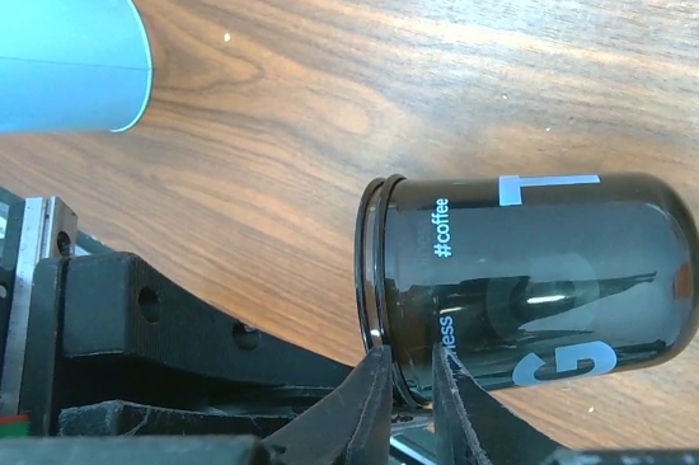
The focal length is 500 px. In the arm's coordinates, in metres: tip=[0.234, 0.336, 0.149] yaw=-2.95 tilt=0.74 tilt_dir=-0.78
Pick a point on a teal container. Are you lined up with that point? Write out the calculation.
Teal container: pixel (74, 46)
Spot straight below the gripper: (416, 353)
Gap right in the image ≈ -0.271 m
Gap up in the image ≈ 0.119 m
Image right, in the arm's axes = (cos(yaw), sin(yaw)) = (cos(-2.95), sin(-2.95)) = (-0.982, -0.190)
Image up, in the arm's axes = (-sin(yaw), cos(yaw)) = (0.190, -0.982)
Move = gap right × image right + gap up × image up = -0.271 × (-0.982, -0.190) + 0.119 × (0.190, -0.982) = (0.289, -0.065) m
New position = tip + move = (0.234, 0.336) + (0.289, -0.065) = (0.523, 0.271) m
Distance to move = √(0.289² + (-0.065)²) = 0.296 m
Lined up (within 0.02 m)? 0.296 ≥ 0.02, so no
